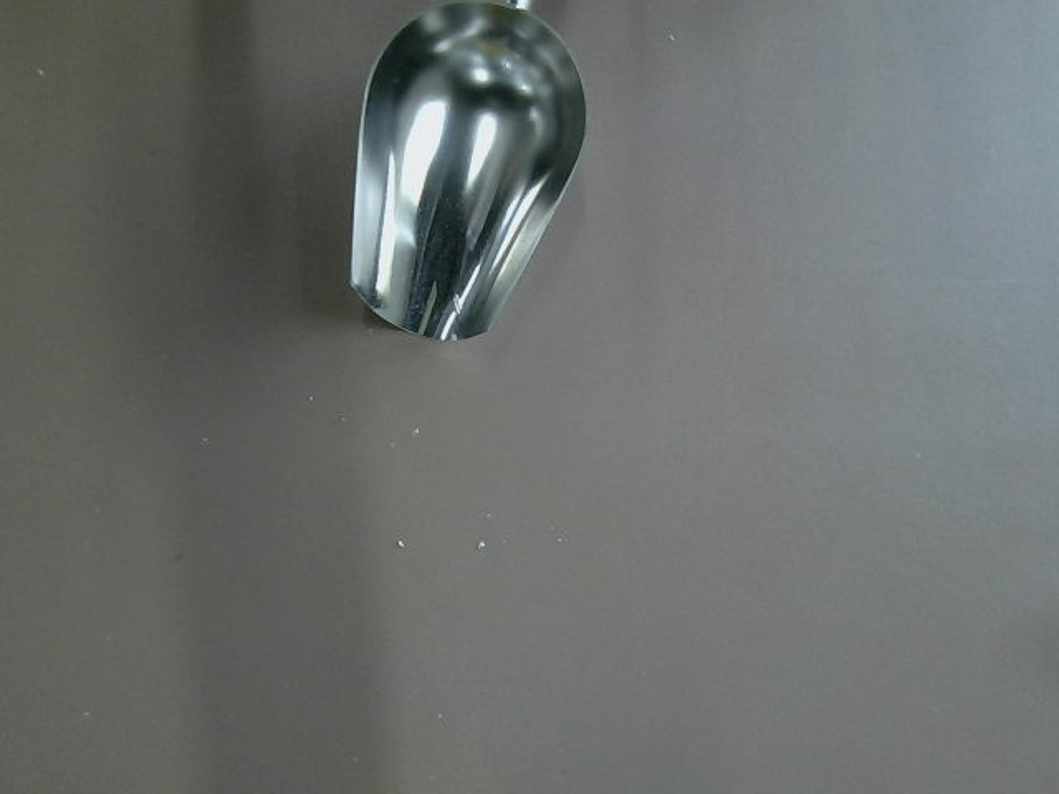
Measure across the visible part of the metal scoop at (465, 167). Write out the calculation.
Physical size: about 9.5 cm
Endpoints: (355, 154), (569, 180)
Apparent size = sqrt((569 - 355)^2 + (180 - 154)^2) = 216 px
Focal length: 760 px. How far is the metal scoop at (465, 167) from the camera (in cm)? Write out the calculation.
Depth = focal length * physical size / apparent size = 760 * 9.5 / 216 = 33.4 cm
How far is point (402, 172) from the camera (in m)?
0.342
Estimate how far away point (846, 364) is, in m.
0.380
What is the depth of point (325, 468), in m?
0.371
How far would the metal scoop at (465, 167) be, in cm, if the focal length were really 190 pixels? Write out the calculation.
Depth = focal length * physical size / apparent size = 190 * 9.5 / 216 = 8.4 cm
